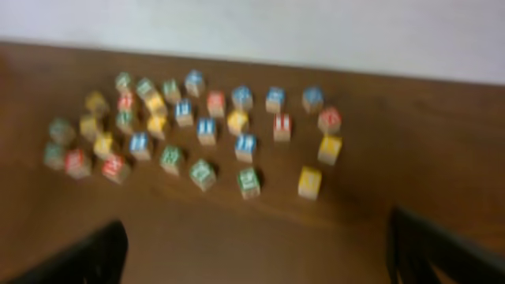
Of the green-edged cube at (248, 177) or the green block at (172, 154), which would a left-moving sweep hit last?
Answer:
The green block
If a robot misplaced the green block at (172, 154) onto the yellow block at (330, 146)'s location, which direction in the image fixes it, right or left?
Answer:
Left
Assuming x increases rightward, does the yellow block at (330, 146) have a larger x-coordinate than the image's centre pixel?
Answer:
Yes
